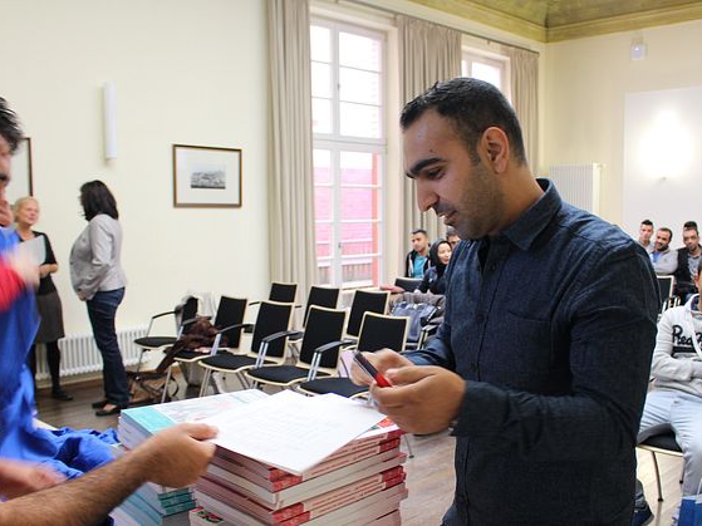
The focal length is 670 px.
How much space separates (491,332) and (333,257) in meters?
7.13

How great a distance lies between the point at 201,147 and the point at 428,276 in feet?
8.59

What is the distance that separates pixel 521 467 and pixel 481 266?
1.29ft

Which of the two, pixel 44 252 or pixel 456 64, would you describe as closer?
pixel 44 252

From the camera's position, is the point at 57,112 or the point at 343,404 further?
the point at 57,112

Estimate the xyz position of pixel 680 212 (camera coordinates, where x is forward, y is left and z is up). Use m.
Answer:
(9.61, -4.87, 0.75)

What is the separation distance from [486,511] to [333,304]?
4724 millimetres

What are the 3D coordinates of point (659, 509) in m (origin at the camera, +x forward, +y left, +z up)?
(3.62, -1.72, -1.37)

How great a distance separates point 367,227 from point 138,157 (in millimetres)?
3286

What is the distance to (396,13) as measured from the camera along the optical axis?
27.7 ft

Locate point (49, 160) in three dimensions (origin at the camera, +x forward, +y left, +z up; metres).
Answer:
(5.89, 2.57, 0.88)

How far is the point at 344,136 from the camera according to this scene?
8.32 meters

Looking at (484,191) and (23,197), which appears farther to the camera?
(23,197)

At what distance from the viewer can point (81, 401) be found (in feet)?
19.0

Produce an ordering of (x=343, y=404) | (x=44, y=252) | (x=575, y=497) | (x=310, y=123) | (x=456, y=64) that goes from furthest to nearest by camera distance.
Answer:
(x=456, y=64)
(x=310, y=123)
(x=44, y=252)
(x=343, y=404)
(x=575, y=497)

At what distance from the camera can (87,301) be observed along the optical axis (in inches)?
217

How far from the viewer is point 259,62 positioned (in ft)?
23.8

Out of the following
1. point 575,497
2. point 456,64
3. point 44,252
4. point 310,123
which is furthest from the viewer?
point 456,64

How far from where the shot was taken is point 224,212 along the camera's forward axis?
7.06 metres

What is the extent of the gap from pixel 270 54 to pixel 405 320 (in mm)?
3933

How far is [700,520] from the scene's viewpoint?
2628 mm

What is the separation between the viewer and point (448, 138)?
3.84ft

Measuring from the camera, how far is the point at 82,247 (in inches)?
211
